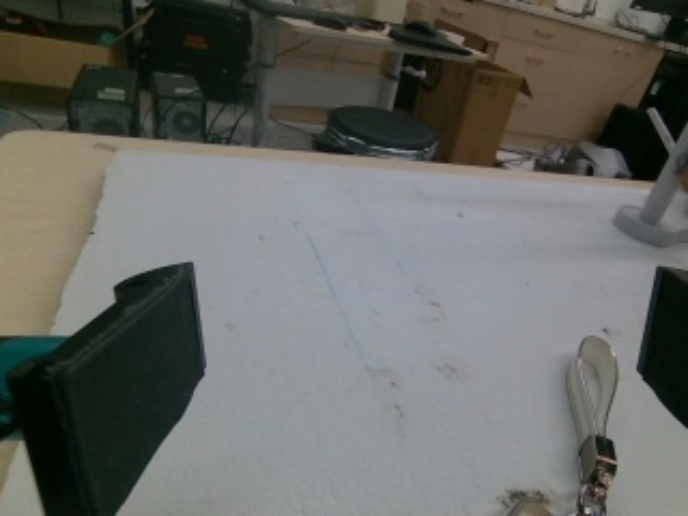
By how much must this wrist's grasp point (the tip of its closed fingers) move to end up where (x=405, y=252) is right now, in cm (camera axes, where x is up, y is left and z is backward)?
(1.1, -2.7, -21.8)

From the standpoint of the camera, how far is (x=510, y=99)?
2.306 meters

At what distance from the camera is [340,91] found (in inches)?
78.94

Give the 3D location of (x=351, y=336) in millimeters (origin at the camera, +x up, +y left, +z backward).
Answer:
(-41, -4, -245)

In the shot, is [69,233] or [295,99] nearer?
[69,233]

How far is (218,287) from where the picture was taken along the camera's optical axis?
0.262 metres

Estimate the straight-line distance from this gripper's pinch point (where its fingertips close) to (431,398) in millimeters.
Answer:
123

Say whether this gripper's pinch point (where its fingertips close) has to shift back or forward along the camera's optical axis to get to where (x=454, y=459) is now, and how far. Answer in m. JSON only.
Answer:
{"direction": "forward", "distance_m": 0.079}

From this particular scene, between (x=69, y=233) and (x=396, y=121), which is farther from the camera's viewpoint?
(x=396, y=121)

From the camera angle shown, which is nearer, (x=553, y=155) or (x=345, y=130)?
(x=345, y=130)

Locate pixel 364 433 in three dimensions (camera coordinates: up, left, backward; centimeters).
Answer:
(-7.4, -0.9, -19.6)

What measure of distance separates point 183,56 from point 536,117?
2112mm

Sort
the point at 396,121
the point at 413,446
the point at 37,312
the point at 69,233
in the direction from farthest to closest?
the point at 396,121 > the point at 69,233 > the point at 37,312 > the point at 413,446

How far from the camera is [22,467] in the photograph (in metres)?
0.159

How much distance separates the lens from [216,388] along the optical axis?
204 mm

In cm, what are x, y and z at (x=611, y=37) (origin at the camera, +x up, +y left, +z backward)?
(135.4, -164.3, -274.0)

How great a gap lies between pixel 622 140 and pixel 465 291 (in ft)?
10.148

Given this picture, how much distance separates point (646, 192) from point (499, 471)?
0.529 metres

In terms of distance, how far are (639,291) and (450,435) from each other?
23.7 centimetres

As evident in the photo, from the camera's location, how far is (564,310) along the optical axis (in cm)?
30.2

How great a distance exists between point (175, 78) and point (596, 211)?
62.54 inches

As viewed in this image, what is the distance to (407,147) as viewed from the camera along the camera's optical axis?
1210 mm

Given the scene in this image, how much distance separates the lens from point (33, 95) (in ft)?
7.479

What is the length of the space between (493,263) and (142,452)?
30.5 centimetres

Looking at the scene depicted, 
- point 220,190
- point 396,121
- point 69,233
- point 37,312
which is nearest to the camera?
point 37,312

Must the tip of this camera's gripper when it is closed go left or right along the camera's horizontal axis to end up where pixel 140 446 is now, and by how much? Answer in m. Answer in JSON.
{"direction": "left", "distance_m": 0.047}

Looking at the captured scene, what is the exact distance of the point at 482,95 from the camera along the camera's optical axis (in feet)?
7.361
